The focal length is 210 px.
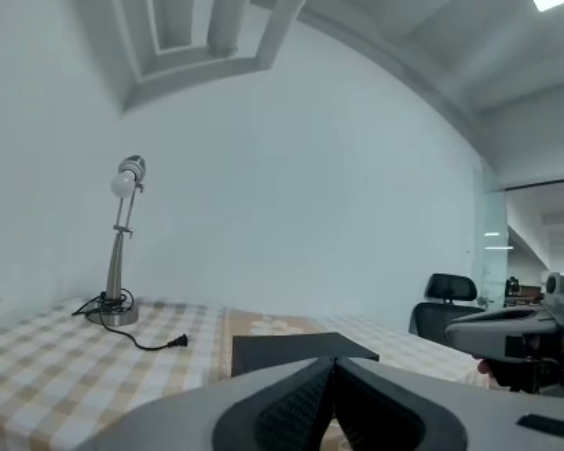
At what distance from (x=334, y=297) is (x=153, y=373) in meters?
0.768

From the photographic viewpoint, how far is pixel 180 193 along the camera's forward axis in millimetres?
784

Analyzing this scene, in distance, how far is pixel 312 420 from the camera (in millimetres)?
67

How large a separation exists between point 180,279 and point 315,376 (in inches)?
30.73

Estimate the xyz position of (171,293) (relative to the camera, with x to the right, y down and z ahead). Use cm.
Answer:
(-41.6, 23.6, 72.4)

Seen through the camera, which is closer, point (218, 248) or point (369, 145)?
point (218, 248)

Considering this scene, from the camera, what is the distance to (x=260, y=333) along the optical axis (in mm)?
576

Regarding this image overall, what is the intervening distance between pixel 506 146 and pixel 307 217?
3010mm

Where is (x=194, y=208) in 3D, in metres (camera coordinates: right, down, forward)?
(-0.329, -0.068, 0.790)

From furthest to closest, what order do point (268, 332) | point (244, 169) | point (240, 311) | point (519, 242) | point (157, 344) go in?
point (519, 242)
point (244, 169)
point (240, 311)
point (268, 332)
point (157, 344)

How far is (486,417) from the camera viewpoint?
0.95 inches

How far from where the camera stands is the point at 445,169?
50.68 inches

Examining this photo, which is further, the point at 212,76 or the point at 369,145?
the point at 369,145

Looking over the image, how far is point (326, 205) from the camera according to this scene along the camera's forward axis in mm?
942

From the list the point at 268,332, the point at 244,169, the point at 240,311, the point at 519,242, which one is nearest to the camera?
the point at 268,332

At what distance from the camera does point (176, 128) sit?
808 mm

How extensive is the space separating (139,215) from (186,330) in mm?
464

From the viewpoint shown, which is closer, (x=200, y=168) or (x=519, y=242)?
(x=200, y=168)

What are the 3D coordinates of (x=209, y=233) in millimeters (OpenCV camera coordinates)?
(-273, 25, 793)

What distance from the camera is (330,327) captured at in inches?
27.19

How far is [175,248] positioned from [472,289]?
5.421 feet

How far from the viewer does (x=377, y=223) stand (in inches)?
40.01

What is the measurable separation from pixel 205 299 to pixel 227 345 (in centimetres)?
32.4
